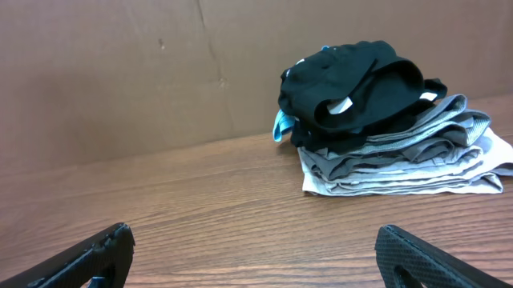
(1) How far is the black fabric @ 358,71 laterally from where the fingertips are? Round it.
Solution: My estimate is 14 cm right.
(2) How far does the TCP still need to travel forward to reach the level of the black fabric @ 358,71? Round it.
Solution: Looks like 29 cm.
